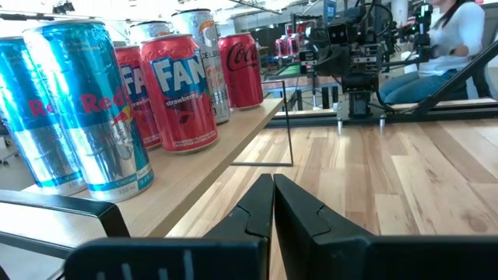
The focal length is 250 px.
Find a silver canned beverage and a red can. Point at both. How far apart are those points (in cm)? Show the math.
Silver canned beverage: pixel (192, 22), depth ~ 32.3 cm
Red can: pixel (170, 54), depth ~ 23.6 cm
Difference across the image ~ 7.3 cm
Depth difference = 32.3 - 23.6 = 8.7 cm
Distance = sqrt(difference across the image**2 + depth difference**2) = sqrt(7.3**2 + 8.7**2) = 11.4 cm
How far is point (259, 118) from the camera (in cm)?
38.0
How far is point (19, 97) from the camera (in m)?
0.193
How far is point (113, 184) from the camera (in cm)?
19.5
